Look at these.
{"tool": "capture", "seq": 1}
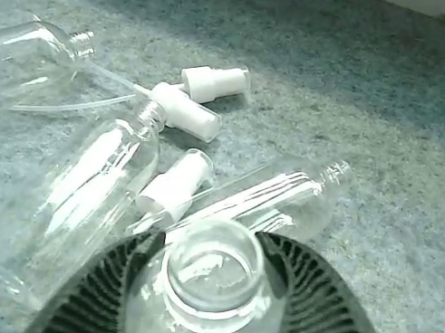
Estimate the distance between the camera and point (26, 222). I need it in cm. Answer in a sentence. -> Relative to the camera, point (26, 222) sits at a depth of 19.7cm.
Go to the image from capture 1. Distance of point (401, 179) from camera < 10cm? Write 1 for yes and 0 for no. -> 0
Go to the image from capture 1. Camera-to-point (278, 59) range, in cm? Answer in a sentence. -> In camera coordinates, point (278, 59) has a depth of 30.7cm.
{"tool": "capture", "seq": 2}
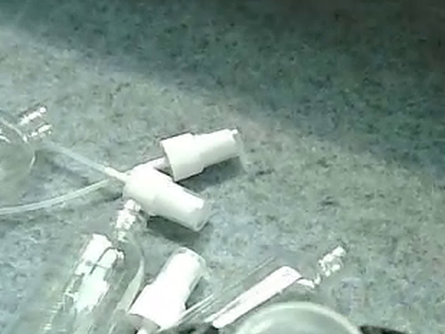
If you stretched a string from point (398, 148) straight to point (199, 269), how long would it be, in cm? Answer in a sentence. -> Point (398, 148) and point (199, 269) sit about 14.3cm from each other.
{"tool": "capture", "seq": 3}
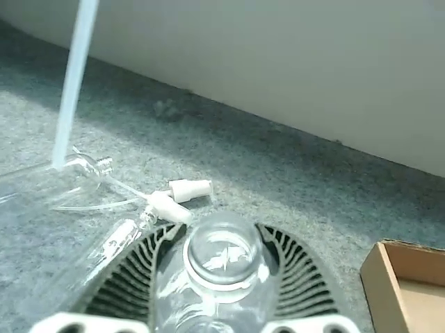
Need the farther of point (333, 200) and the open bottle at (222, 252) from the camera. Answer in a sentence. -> As for point (333, 200) and the open bottle at (222, 252), the farther away is point (333, 200).
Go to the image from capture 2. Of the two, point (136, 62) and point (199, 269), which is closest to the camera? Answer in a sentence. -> Point (136, 62) and point (199, 269) differ in depth, and the closer of them is point (199, 269).
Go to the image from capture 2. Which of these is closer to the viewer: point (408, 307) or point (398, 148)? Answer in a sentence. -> Of the two, point (408, 307) and point (398, 148), the one nearest the camera is point (408, 307).
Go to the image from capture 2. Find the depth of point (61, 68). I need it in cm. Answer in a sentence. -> The scene depth at point (61, 68) is 41.4cm.
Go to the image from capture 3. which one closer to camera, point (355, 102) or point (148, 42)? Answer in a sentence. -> Of point (355, 102) and point (148, 42), the lower depth value goes to point (355, 102).
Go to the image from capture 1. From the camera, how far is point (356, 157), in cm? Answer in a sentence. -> Point (356, 157) sits 25.0cm from the camera.
